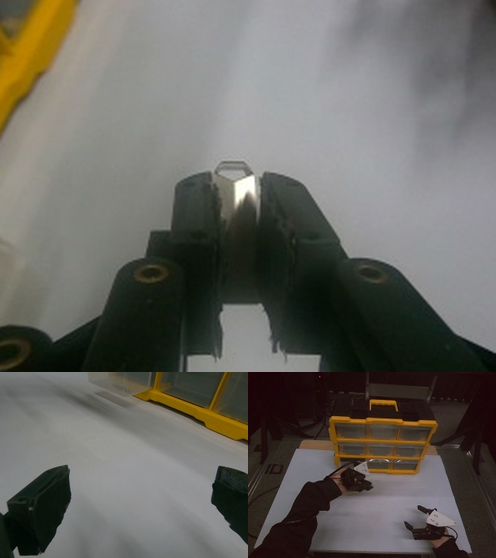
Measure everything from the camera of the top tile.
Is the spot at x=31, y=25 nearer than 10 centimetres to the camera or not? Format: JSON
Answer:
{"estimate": false}
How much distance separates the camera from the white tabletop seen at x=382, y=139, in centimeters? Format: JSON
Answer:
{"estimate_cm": 26.6}
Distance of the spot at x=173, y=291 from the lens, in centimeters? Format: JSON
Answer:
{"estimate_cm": 6.7}
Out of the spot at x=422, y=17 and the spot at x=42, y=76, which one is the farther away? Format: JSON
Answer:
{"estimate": "spot at x=422, y=17"}
